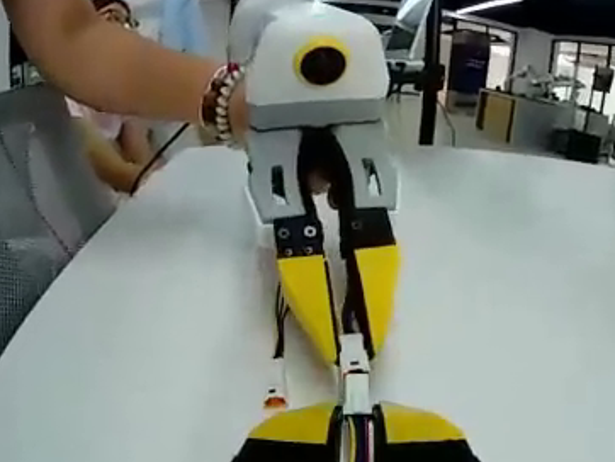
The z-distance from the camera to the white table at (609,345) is 6.4 inches.
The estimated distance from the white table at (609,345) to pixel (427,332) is 5.1 inches.
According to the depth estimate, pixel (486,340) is 7.2 inches from the camera.
